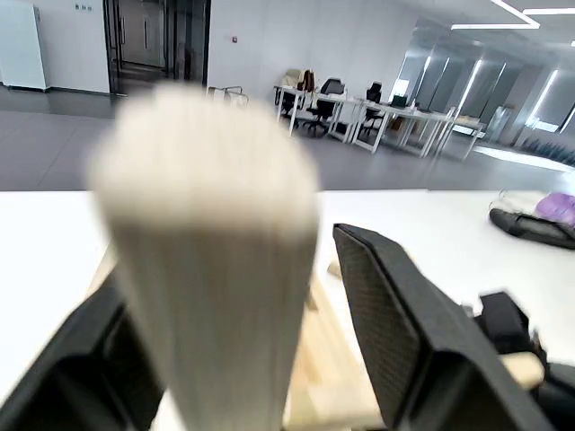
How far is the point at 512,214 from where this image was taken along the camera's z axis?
0.695 metres

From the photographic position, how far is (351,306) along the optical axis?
0.083m

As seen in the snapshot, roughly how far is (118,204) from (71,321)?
29 millimetres

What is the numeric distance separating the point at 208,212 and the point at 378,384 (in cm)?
5.9

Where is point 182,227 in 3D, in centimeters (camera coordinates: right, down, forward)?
(-1.8, 0.0, 4.8)

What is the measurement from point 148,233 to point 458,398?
63 mm

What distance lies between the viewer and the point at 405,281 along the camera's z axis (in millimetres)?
60

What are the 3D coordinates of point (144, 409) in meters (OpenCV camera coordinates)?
(-0.032, 0.042, 0.063)

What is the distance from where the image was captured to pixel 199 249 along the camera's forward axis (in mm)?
49

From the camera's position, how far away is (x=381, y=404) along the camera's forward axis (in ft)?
0.218

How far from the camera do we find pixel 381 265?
2.55 inches

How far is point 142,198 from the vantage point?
0.046 metres

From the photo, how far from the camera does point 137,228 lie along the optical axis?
0.047 metres

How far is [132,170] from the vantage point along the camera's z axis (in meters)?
0.047

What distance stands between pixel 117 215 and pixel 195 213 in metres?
0.013

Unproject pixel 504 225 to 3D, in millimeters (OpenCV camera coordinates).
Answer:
(552, -2, 684)
